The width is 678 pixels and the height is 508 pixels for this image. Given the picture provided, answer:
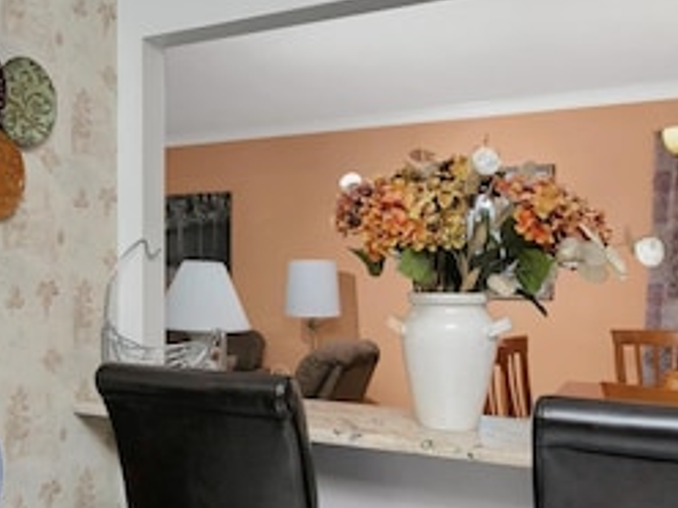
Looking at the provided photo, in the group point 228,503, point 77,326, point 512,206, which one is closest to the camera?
point 228,503

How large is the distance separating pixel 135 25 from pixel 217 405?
1.34m

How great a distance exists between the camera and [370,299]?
576cm

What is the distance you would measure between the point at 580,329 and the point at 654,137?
1.17 m

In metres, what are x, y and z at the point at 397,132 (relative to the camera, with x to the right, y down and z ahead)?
(0.34, -0.81, 5.54)

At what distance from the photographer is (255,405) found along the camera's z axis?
129 cm

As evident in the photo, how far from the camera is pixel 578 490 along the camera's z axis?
1.22m

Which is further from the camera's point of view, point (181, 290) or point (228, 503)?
point (181, 290)

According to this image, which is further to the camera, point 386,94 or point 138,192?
point 386,94

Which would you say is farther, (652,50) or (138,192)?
(652,50)

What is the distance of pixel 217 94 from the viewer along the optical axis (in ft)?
15.4

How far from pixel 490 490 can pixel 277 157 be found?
4.33 meters

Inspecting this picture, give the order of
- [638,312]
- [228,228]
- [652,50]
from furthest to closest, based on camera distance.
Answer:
[228,228], [638,312], [652,50]

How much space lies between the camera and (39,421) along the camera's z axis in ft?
6.15

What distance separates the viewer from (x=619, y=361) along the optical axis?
4.14 m

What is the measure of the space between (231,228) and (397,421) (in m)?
4.35

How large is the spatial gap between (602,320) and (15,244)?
4074mm

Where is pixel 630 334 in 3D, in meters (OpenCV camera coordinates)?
(1.31, 0.39, 4.11)

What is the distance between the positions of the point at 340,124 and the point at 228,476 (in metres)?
4.55

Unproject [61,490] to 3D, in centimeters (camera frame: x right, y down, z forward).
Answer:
(-72, 62, 194)

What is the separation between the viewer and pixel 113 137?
2.22m

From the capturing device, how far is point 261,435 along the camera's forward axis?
1317 millimetres

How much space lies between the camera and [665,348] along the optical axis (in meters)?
4.57
